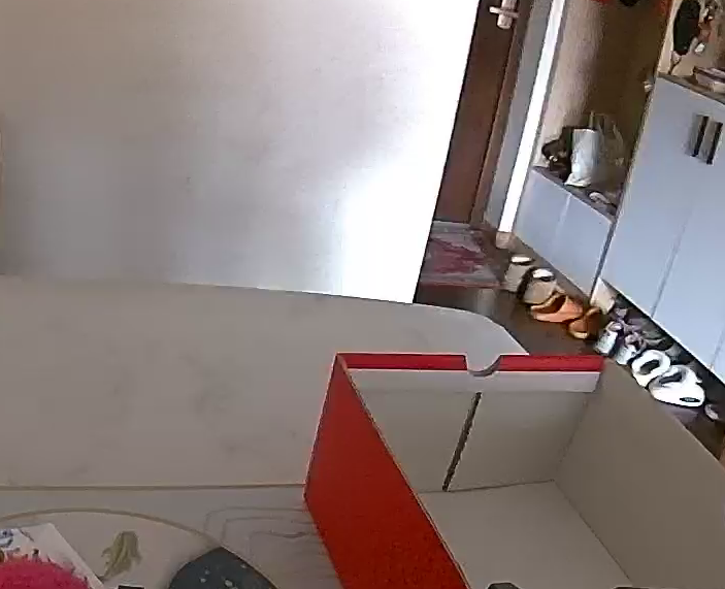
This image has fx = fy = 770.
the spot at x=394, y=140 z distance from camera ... 58.3 in
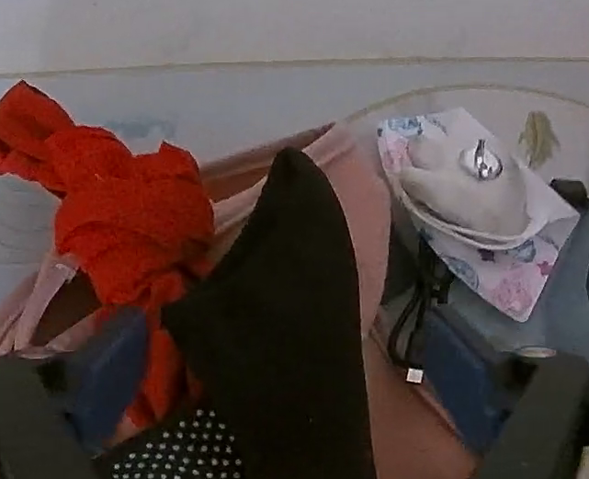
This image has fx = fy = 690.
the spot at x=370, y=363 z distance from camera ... 9.7 in
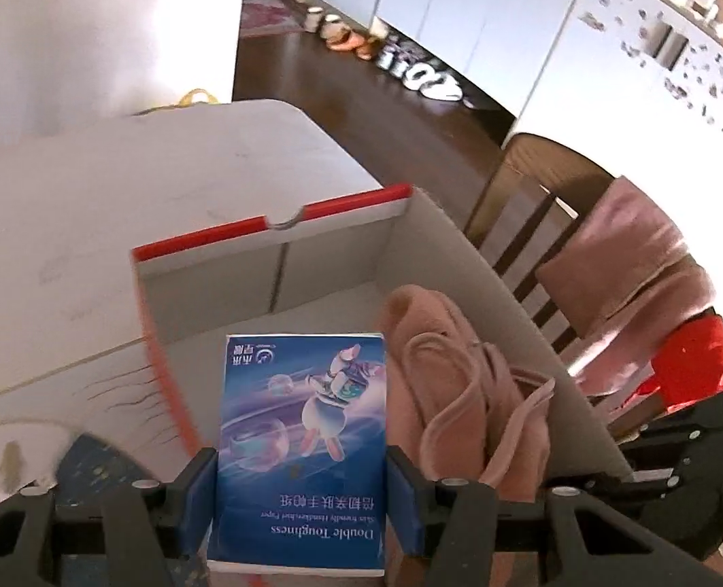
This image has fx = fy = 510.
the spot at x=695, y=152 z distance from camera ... 55.6 in
